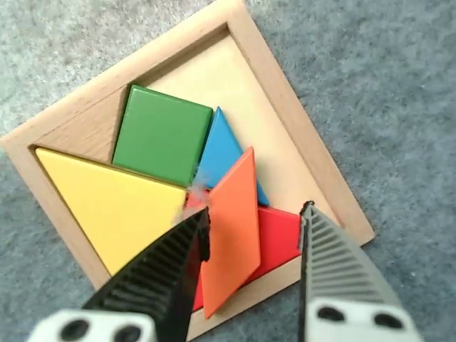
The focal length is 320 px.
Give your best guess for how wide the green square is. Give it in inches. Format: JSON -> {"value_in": 1.4}
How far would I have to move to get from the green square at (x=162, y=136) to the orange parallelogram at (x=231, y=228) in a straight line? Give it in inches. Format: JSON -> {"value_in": 1.9}
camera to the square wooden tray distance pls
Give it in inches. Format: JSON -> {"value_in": 5.4}
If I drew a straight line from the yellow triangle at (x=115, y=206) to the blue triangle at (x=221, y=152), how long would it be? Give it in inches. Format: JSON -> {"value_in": 2.1}
